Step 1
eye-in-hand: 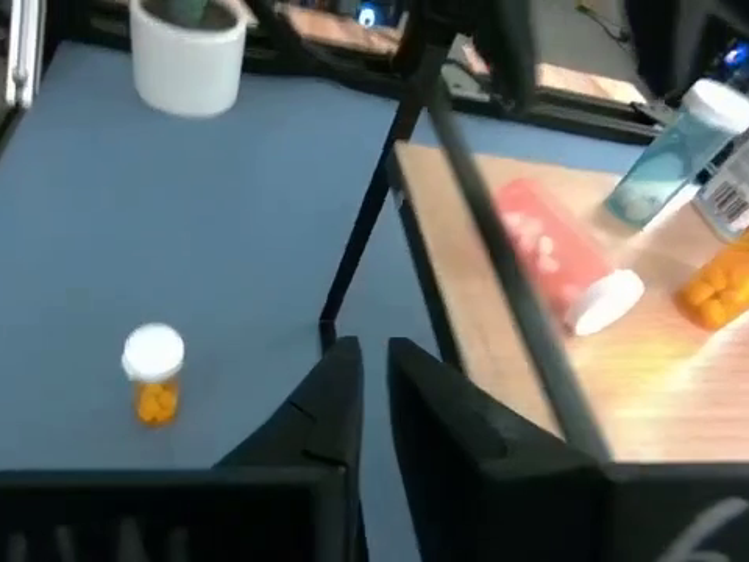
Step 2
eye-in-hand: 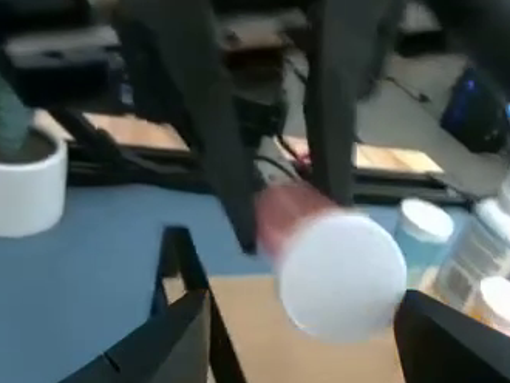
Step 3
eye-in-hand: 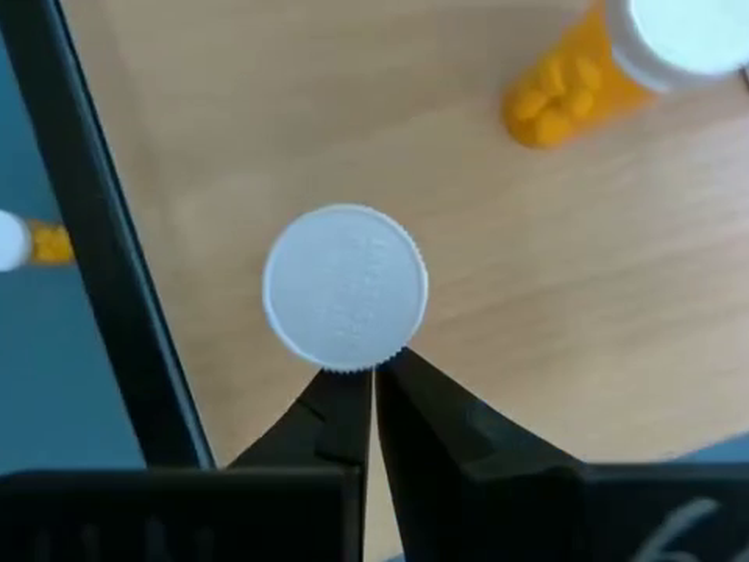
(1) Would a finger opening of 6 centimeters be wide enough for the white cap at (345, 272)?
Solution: Yes
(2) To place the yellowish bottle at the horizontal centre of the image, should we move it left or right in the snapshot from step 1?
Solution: Right
